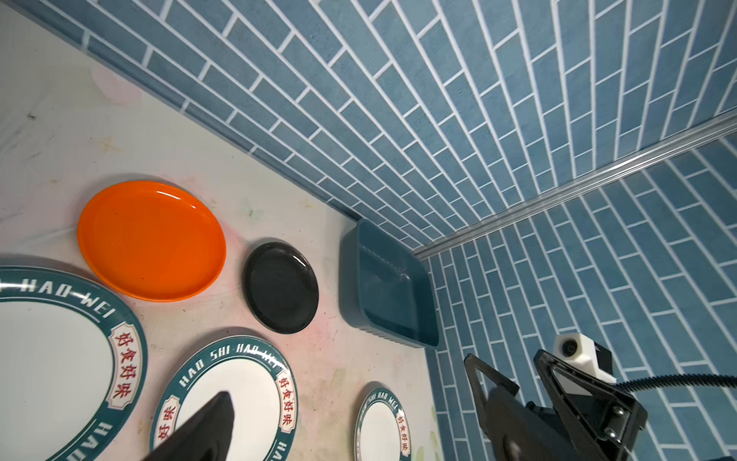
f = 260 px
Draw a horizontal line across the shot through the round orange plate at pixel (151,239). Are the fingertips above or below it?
below

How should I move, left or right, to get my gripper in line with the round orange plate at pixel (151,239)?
left

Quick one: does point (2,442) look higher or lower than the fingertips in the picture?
lower

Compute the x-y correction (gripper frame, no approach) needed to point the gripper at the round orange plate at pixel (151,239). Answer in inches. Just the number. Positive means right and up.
[-10.3, -1.9]

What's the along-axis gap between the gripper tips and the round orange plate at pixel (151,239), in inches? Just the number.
9.1

